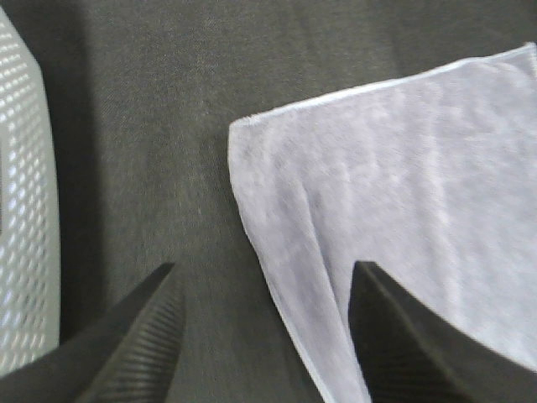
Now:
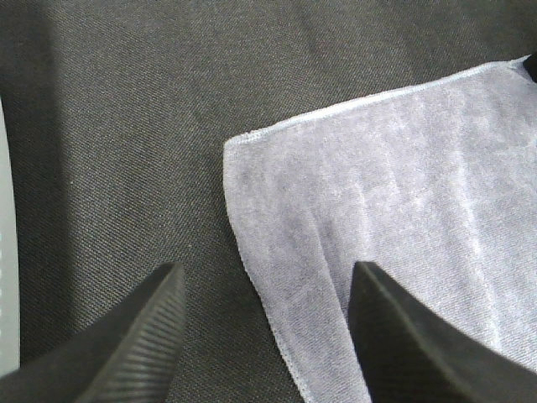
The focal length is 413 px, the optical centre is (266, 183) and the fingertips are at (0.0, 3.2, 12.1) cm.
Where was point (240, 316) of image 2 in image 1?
[241, 269]
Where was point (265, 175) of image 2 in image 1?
[264, 153]
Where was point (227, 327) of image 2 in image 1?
[230, 278]
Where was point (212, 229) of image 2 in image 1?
[218, 198]
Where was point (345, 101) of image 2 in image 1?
[334, 91]
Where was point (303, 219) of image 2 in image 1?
[295, 191]
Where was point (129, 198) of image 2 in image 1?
[150, 170]
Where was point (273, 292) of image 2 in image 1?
[268, 250]
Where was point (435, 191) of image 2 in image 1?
[409, 169]
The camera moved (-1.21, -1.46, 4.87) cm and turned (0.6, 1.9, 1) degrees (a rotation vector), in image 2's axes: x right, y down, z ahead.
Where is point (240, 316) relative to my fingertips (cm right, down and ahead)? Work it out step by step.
Match in image 1: (241, 269)
Lens distortion: small
With the camera's turn undone = (241, 269) rotated by (-0.6, -1.9, -1) degrees = (229, 274)
Shift in y = 274 - 316 = -42 px
Pixels from centre = 274 - 183 = 91 px
Depth = (focal length · move down - pixels from centre · move ahead) / shift = (413 · (-1.46) - 91 · 4.87) / (-42) = (-602.98 - 443.17) / (-42) = -1046.15 / (-42) = 24.9 cm
Right of the camera = (x - centre x) · depth / focal length = (240 - 266) · 24.9 / 413 = -1.6 cm
Down from the camera = (y - centre y) · depth / focal length = (316 - 183) · 24.9 / 413 = 8.0 cm
Offset = (right, down, depth) - fingertips = (-1.6, 8.0, 24.9) - (0.0, 3.2, 12.1) = (-1.6, 4.8, 12.8) cm
If I closed now, would that point be between the fingertips? no
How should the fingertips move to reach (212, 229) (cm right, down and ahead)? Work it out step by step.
Match in image 1: (218, 198)
Lens distortion: small
With the camera's turn undone = (218, 198) rotated by (-0.6, -1.9, -1) degrees = (204, 203)
Shift in y = 203 - 229 = -26 px
Pixels from centre = 203 - 183 = 20 px
Depth = (focal length · move down - pixels from centre · move ahead) / shift = (413 · (-1.46) - 20 · 4.87) / (-26) = (-602.98 - 97.4) / (-26) = -700.38 / (-26) = 26.9 cm
Right of the camera = (x - centre x) · depth / focal length = (212 - 266) · 26.9 / 413 = -3.5 cm
Down from the camera = (y - centre y) · depth / focal length = (229 - 183) · 26.9 / 413 = 3.0 cm
Offset = (right, down, depth) - fingertips = (-3.5, 3.0, 26.9) - (0.0, 3.2, 12.1) = (-3.5, -0.2, 14.8) cm
If I closed now, would that point be between the fingertips? no
